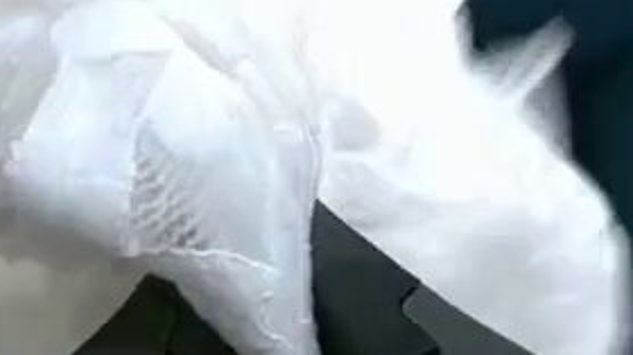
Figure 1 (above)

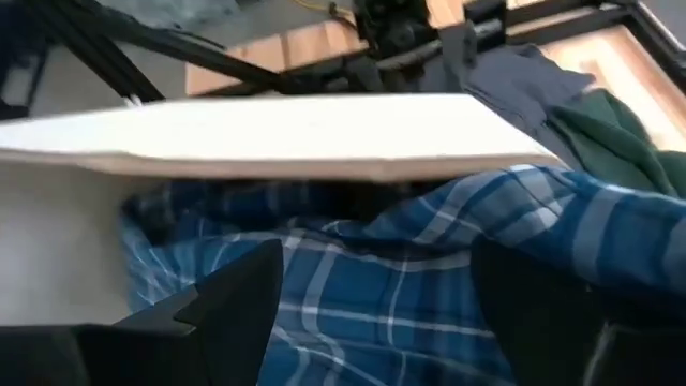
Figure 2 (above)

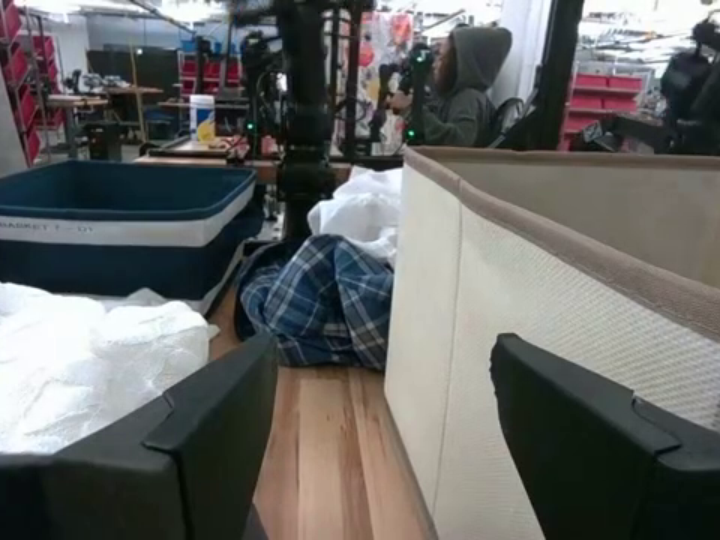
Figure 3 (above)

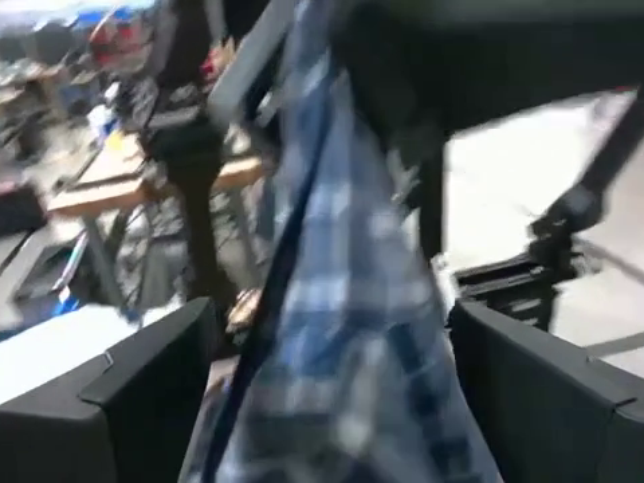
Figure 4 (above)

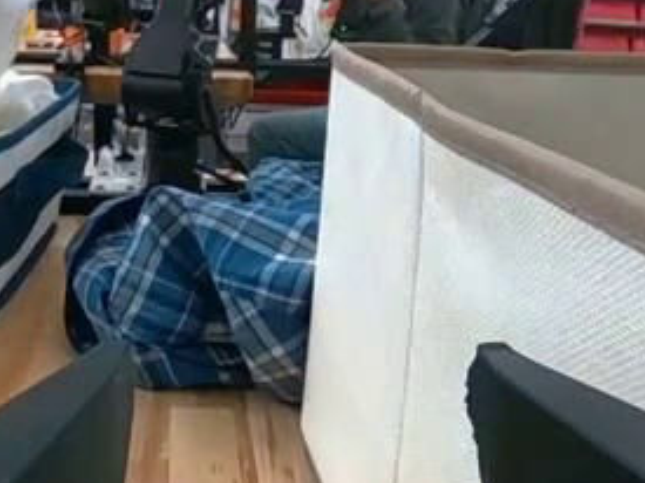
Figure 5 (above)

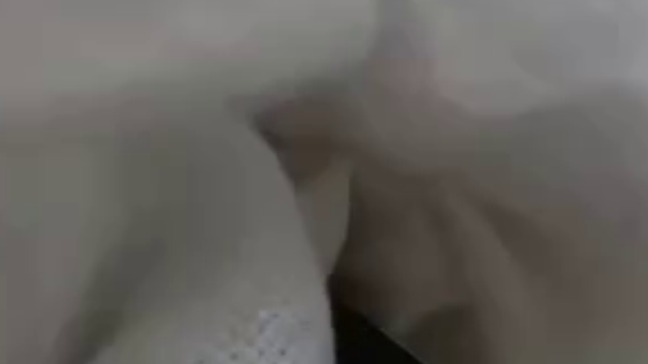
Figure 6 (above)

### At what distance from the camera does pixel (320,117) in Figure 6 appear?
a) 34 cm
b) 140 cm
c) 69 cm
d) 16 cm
d

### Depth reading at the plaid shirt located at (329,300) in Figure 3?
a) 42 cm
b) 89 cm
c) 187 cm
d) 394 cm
a

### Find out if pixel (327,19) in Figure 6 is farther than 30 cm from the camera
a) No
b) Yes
a

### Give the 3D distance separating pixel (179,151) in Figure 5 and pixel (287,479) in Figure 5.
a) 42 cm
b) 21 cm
a

